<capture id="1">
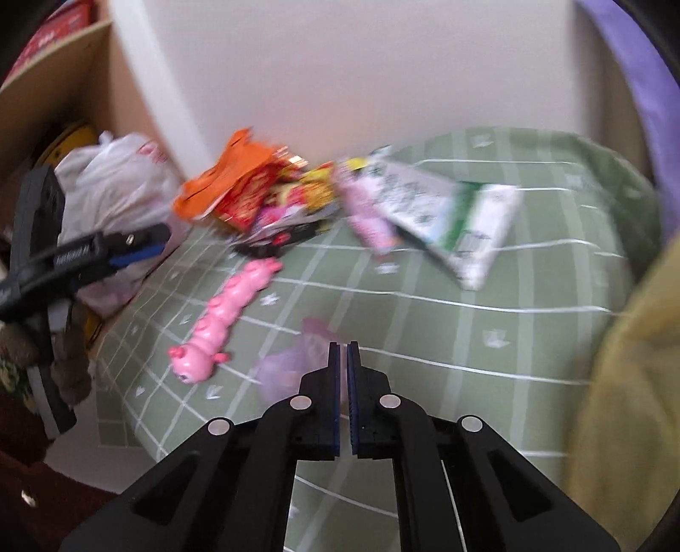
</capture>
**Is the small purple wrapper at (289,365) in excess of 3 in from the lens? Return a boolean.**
true

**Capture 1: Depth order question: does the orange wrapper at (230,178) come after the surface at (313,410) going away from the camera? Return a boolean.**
true

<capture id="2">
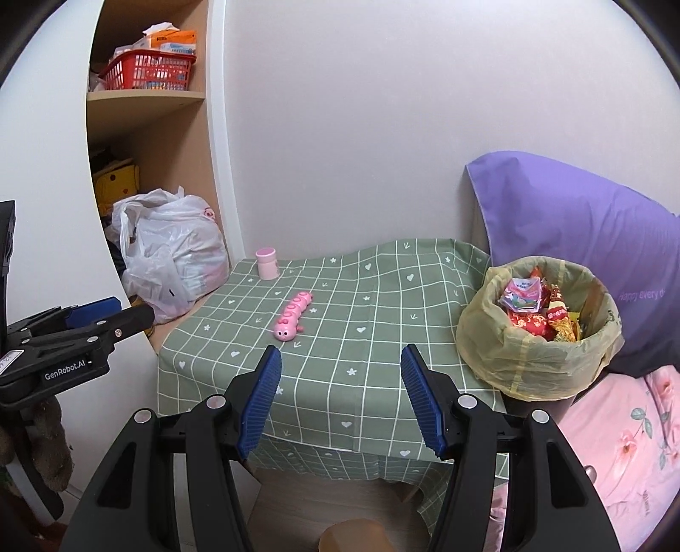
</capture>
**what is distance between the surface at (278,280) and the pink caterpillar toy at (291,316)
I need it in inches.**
roughly 7.5 in

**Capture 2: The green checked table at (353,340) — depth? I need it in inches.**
roughly 16.7 in

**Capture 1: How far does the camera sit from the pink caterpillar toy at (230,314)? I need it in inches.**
roughly 8.1 in

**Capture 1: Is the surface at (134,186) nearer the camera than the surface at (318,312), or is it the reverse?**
the surface at (318,312)

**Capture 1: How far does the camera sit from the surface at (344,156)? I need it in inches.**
roughly 12.8 in

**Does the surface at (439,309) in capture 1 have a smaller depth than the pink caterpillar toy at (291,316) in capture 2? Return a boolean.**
true

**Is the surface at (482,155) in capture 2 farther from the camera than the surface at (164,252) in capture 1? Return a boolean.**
true

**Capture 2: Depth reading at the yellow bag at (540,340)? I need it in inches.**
roughly 8.9 in

